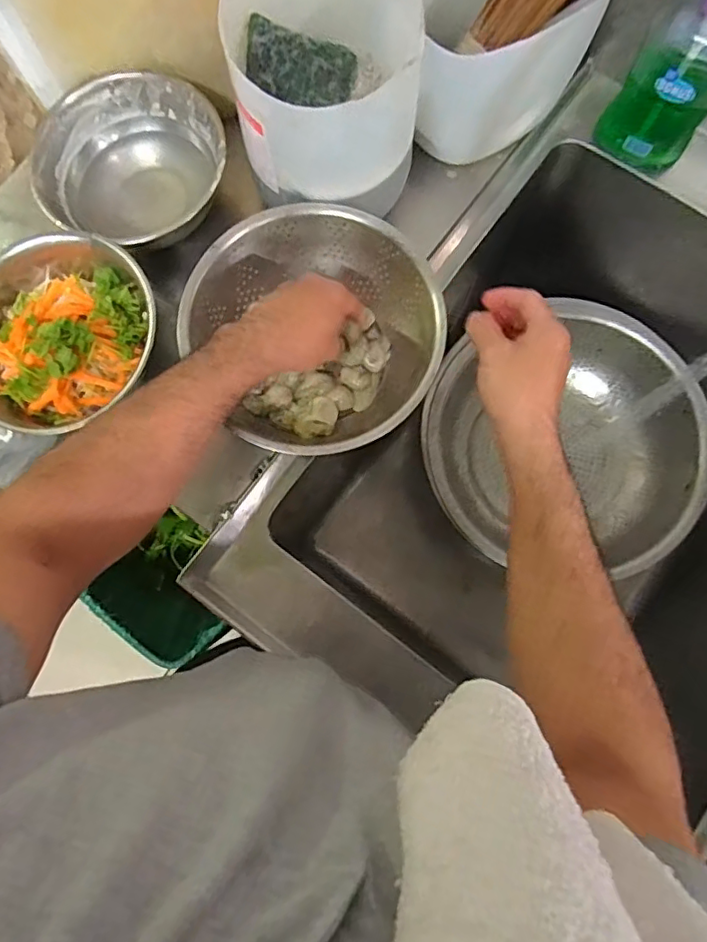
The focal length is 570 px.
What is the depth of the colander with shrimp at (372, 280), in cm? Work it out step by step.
Endpoints: (176, 328), (447, 328)
Actual span ≈ 23.4 cm
Span in pixels = 447 - 176 = 271 px
Depth = focal length · actual span / span in pixels = 570 · 23.4 / 271 = 49.2 cm
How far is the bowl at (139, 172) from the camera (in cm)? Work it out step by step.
Endpoints: (29, 159), (226, 159)
Actual span ≈ 18.7 cm
Span in pixels = 226 - 29 = 197 px
Depth = focal length · actual span / span in pixels = 570 · 18.7 / 197 = 54.1 cm
